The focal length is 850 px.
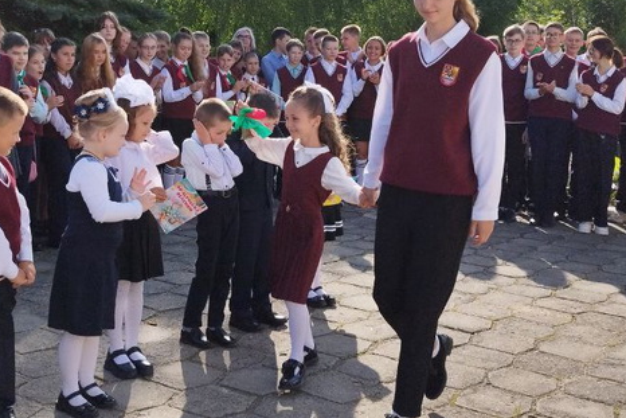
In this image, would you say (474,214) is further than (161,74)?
No

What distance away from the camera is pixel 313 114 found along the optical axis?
4.90m

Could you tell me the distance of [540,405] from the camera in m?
4.81

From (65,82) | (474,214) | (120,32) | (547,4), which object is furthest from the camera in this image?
(547,4)

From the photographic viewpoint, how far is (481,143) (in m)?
3.94

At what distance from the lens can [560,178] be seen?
10005 millimetres

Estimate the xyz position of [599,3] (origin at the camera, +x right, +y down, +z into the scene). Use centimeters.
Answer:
(985, -715, 3021)

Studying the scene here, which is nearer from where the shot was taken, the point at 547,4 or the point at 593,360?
the point at 593,360

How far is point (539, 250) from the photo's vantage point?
8.77m

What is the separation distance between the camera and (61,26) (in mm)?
11816

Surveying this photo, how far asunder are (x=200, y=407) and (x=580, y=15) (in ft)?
96.1

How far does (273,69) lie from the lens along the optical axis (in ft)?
35.9

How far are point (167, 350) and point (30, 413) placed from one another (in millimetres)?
1187

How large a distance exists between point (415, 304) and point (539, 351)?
6.21ft

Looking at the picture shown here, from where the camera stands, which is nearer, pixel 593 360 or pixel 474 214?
pixel 474 214

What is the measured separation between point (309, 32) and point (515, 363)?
731cm

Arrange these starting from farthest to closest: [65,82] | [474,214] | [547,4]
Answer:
[547,4]
[65,82]
[474,214]

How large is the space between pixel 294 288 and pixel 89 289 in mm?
1212

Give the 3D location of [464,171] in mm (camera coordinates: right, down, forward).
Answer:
(681, -176, 3966)

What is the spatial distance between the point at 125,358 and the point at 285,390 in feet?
3.10

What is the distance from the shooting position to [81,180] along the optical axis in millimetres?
4227

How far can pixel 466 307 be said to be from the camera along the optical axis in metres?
6.59

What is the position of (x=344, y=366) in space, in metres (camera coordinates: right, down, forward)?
(0.18, 0.94, 5.24)
